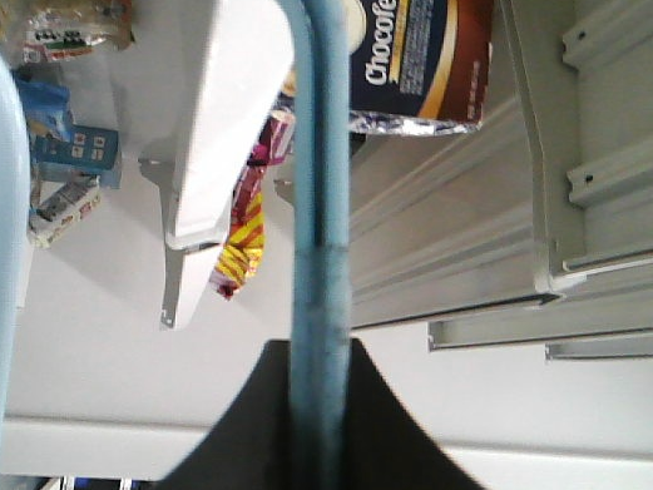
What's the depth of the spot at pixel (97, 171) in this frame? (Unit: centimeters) Approx. 116.4 cm.
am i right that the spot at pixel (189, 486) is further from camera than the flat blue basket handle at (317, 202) No.
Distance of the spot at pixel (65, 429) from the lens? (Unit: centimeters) Approx. 134.3 cm.
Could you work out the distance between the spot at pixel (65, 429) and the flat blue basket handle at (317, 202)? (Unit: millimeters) Approx. 1428 mm.
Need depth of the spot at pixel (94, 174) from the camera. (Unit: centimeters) Approx. 117.6 cm.
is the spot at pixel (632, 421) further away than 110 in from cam No.
